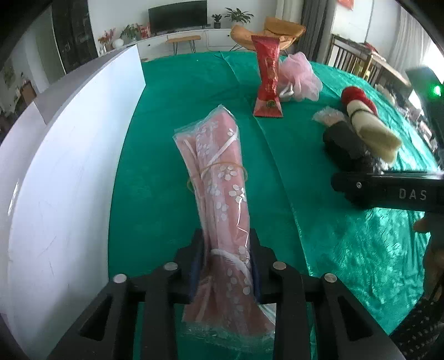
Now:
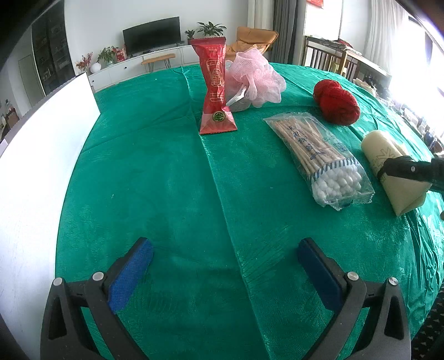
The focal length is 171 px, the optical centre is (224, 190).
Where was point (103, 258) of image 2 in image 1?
[173, 206]
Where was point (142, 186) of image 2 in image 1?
hidden
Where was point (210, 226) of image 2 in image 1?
[270, 184]
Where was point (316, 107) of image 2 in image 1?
[343, 109]
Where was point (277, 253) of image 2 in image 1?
[316, 209]
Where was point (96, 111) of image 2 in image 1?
[143, 82]
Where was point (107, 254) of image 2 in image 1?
[178, 202]
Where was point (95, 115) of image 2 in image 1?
[141, 85]
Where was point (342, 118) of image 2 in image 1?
hidden
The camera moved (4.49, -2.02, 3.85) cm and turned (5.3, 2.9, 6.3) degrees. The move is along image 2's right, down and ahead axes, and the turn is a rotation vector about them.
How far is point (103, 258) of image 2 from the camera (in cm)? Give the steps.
Same point in image 1: (173, 206)
Lens distortion: too large to triangulate
Depth ≈ 9.9 cm
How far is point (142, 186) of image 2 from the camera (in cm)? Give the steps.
Same point in image 1: hidden, so can't triangulate
Depth ≈ 13.8 cm
